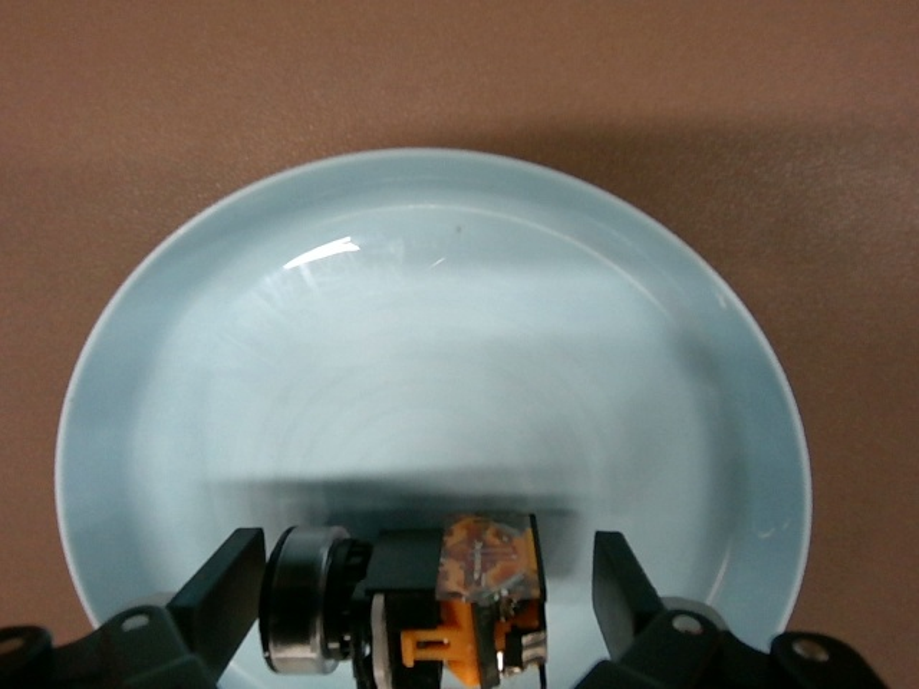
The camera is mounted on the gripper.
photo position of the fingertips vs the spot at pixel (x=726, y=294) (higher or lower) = Lower.
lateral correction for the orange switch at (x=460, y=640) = Right by 1.0 centimetres.
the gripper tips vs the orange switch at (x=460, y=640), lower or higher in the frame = Higher.
